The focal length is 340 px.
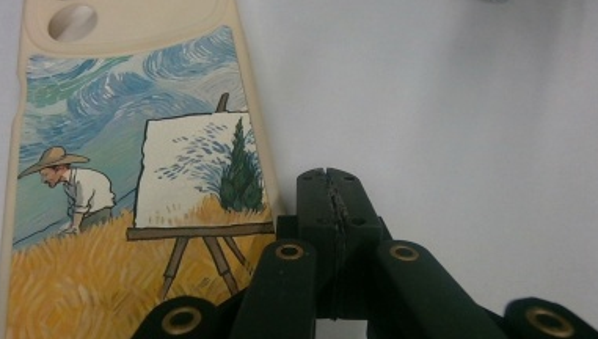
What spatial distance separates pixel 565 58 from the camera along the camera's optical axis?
15.2cm

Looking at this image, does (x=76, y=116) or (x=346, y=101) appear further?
(x=346, y=101)

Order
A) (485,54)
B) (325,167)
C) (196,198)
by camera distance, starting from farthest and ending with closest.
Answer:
1. (485,54)
2. (325,167)
3. (196,198)

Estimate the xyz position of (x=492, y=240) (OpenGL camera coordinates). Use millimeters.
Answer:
(66, -24, -116)

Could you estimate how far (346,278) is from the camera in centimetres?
7.6

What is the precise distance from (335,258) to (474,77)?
11.2 cm

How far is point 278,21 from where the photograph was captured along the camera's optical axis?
0.151 meters

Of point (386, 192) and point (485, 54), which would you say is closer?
point (386, 192)

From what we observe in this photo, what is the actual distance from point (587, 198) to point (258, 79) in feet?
0.430

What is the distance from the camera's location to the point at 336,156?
12.5 cm

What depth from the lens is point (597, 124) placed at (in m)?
0.138

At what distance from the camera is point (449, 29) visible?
0.508 feet

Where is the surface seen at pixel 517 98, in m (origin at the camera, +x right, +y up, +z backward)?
(0.090, 0.029, -0.141)

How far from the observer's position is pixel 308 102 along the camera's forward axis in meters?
0.134

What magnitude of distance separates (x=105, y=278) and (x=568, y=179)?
0.159 metres

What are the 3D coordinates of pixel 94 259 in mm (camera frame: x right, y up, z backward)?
(-57, -25, -93)

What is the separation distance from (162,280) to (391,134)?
3.67 inches

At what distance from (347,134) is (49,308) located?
0.106m

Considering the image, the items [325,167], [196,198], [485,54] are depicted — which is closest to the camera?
[196,198]

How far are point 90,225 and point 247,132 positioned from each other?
5.4 cm

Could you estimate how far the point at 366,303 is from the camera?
7.6cm

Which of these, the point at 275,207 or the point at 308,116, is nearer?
the point at 275,207

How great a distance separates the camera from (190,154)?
0.352 ft
